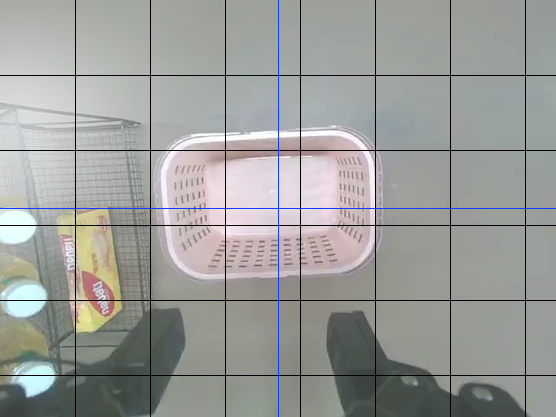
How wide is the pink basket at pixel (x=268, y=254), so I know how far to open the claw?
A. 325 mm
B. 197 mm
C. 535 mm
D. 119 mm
B
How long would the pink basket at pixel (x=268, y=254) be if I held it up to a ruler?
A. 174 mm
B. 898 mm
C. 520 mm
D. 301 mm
D
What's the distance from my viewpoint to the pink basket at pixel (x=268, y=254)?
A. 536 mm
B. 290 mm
A
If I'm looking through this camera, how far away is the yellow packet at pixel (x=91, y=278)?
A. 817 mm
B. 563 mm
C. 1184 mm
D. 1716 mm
B
